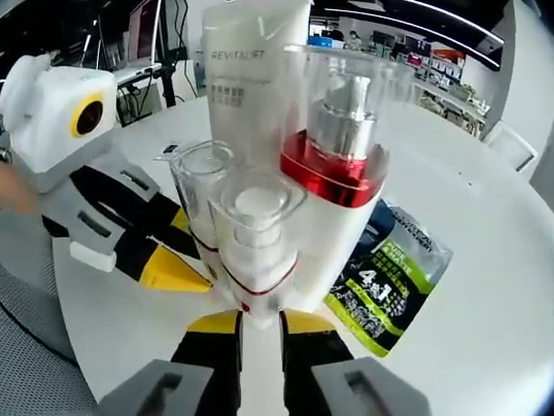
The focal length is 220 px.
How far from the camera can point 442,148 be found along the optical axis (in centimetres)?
40.6

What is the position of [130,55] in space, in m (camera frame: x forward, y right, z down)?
(0.486, -0.500, -0.547)

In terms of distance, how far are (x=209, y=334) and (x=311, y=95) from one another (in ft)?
0.33

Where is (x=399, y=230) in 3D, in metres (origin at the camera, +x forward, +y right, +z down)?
(0.215, 0.137, 0.024)

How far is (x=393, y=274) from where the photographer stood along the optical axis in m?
0.18

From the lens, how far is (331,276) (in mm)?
110

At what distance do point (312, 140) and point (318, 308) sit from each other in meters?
0.13

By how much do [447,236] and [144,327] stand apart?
33.9cm

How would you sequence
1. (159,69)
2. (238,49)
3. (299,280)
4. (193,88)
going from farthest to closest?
(193,88)
(159,69)
(299,280)
(238,49)

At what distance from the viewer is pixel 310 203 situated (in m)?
0.08

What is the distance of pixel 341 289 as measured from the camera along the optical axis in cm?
16.8

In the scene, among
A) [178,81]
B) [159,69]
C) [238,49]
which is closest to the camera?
[238,49]

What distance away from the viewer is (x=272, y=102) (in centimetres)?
7.7

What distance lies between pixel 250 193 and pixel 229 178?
1.2cm

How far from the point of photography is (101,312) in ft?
0.43

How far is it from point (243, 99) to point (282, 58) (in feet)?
0.08

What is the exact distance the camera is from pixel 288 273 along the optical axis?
0.310ft

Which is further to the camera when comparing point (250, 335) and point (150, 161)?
point (150, 161)

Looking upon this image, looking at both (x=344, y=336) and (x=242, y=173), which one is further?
(x=344, y=336)

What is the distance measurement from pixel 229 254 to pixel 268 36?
8.6 cm

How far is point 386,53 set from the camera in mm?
3583

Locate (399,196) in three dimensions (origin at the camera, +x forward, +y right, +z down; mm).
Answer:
(261, 165, -17)

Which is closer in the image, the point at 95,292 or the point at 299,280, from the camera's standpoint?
the point at 299,280
